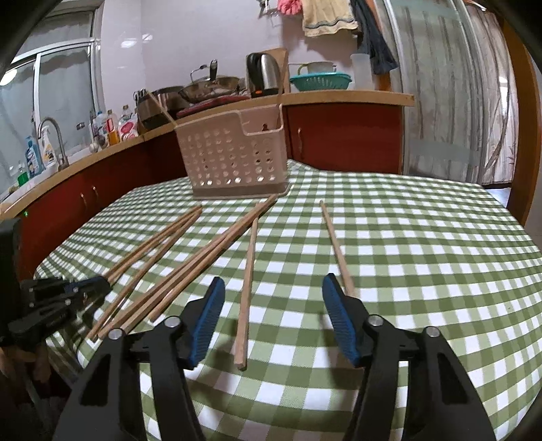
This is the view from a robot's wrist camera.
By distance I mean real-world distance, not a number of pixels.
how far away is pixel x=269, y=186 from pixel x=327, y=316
About 9.1 inches
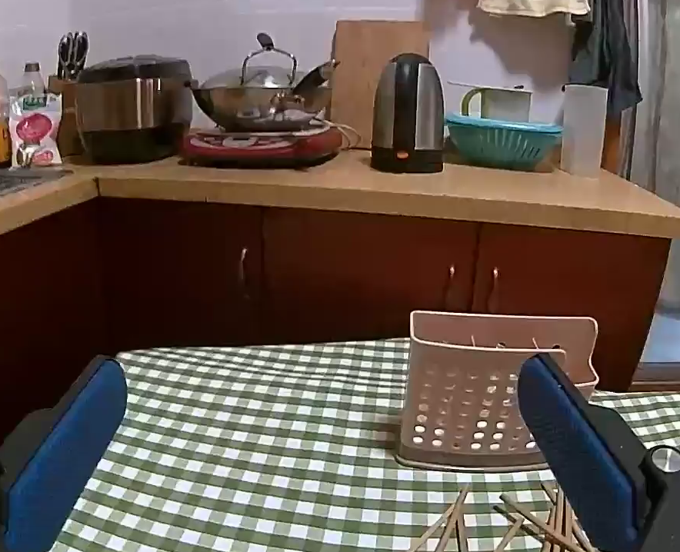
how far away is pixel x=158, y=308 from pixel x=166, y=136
About 15.3 inches
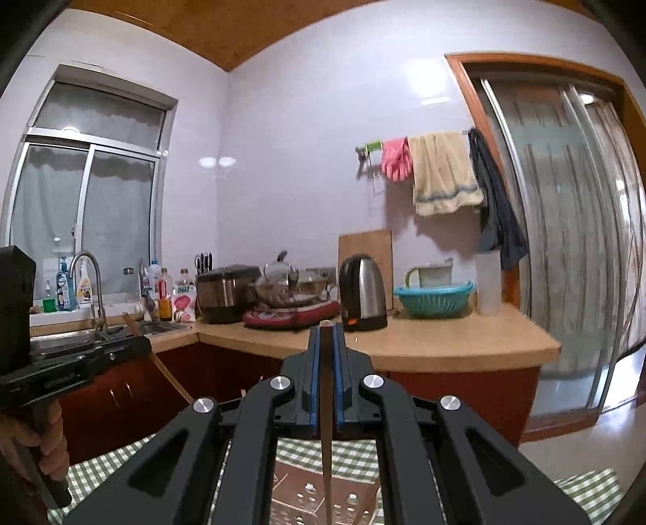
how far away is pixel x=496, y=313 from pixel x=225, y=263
About 61.0 inches
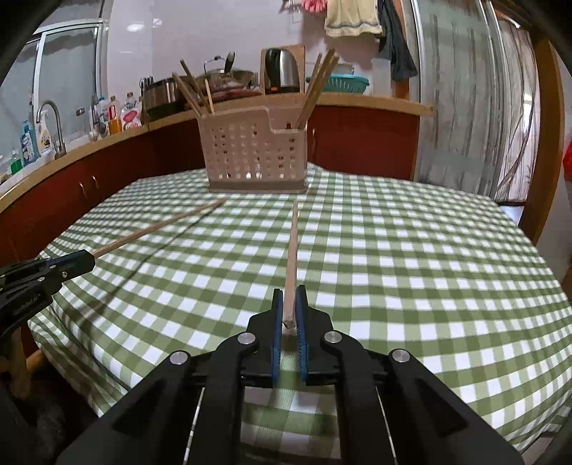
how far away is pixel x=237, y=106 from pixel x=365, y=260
About 26.9 inches
